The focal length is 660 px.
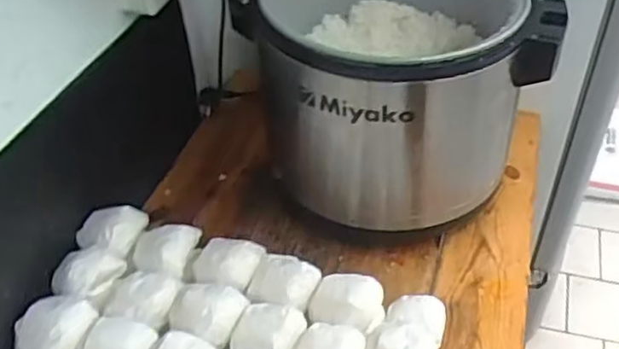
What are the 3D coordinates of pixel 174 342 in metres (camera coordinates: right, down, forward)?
(-0.149, 0.187, 0.749)

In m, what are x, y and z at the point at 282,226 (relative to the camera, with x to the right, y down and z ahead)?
(-0.039, 0.078, 0.994)

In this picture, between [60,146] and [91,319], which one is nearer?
[91,319]

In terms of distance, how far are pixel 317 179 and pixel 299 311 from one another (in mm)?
178

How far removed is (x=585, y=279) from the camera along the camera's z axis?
5.601 feet

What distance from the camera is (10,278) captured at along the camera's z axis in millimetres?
792

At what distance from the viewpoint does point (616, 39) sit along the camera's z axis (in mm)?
1058

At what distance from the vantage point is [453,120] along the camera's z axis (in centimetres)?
80.6

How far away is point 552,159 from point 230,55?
0.62 m

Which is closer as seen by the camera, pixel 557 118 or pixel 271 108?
pixel 271 108

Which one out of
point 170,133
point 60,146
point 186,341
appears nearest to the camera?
point 186,341

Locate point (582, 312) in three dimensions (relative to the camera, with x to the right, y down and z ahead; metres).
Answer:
(0.699, 0.353, 1.638)

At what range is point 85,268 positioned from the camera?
32.88 inches

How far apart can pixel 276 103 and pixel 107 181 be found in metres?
0.28

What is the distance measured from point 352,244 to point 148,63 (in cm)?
40.6

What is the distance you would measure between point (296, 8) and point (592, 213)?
1.20m

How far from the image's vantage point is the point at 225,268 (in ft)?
2.72

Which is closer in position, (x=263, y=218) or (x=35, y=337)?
(x=35, y=337)

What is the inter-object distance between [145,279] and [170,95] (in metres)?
0.37

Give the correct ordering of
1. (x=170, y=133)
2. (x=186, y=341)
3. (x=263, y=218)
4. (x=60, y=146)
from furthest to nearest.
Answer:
(x=170, y=133) → (x=263, y=218) → (x=60, y=146) → (x=186, y=341)

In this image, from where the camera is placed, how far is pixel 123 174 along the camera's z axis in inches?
39.93

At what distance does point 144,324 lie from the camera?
0.79 meters

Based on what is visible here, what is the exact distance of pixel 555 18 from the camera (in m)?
0.82
